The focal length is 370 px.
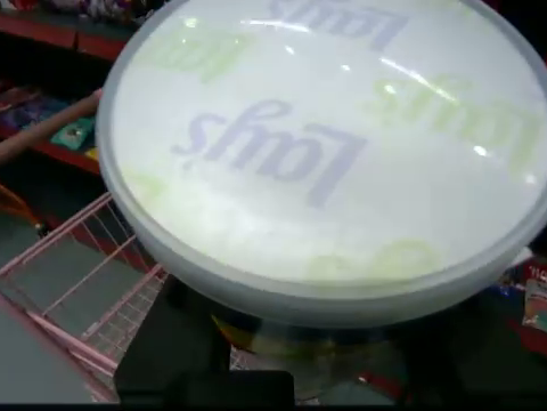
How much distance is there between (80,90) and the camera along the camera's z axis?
1.363 metres

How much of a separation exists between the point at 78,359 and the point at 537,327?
88.4 cm

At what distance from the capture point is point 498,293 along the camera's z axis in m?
0.798

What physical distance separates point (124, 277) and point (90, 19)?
871 mm

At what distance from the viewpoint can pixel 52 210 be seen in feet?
4.790

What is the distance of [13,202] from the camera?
1.491 meters

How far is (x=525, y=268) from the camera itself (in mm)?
834

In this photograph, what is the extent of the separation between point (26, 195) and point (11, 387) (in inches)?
28.34

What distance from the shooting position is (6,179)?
155.7 centimetres

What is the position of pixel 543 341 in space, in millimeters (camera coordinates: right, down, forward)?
(574, 290, 767)

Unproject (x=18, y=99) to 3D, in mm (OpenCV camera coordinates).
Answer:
(-903, -374, 1339)

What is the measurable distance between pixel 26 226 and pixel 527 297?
69.11 inches

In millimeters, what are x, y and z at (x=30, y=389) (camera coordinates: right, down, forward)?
(-751, 570, 1148)

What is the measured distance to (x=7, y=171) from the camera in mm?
1582

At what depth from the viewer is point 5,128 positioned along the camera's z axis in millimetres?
1250

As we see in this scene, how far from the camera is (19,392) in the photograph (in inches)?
45.16
